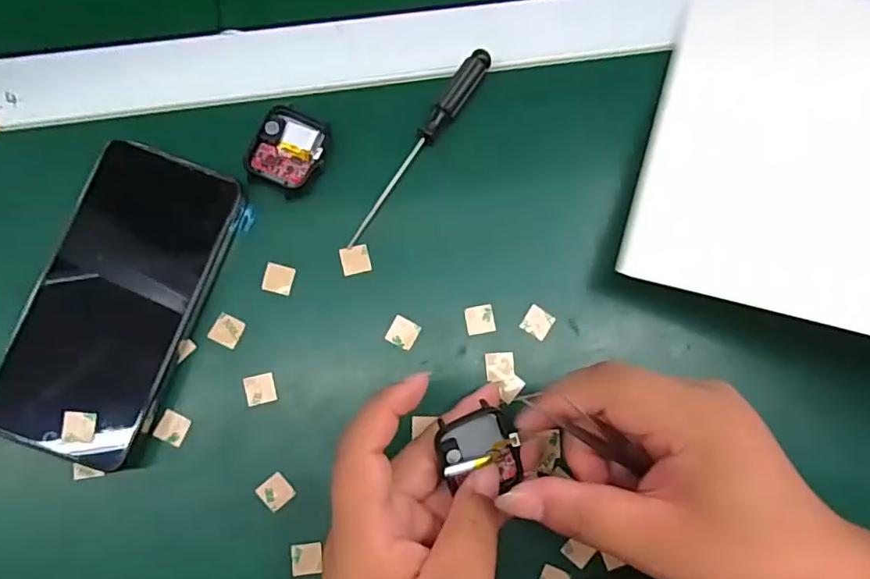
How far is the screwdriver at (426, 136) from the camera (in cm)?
30.2
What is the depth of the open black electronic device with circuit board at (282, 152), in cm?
30.0
